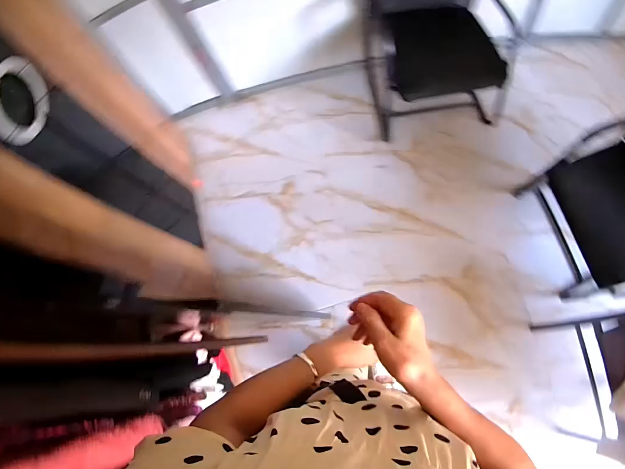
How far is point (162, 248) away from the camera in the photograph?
1471mm

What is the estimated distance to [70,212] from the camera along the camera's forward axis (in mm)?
1177

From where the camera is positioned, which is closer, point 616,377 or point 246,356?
point 616,377

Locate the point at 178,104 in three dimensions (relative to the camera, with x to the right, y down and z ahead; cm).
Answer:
(-71.1, -65.6, 170.6)

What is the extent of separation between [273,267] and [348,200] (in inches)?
17.22

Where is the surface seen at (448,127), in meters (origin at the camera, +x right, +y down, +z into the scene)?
(0.613, -0.493, 1.531)

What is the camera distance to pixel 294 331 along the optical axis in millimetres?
1510

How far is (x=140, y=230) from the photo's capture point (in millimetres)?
1404

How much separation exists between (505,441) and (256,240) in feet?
4.523

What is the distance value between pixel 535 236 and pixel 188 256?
4.986 ft

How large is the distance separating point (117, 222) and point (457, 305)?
1.431m

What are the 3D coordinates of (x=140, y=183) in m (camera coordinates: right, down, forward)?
(-0.693, -0.196, 1.324)

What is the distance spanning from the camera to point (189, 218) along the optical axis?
1516 millimetres

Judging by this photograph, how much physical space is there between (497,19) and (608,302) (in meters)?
1.216

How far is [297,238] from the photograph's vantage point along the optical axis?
61.75 inches

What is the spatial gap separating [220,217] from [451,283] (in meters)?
1.076

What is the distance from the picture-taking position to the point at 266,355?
1.502m

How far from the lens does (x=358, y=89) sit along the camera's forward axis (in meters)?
1.675

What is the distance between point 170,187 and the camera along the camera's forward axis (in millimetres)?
1393
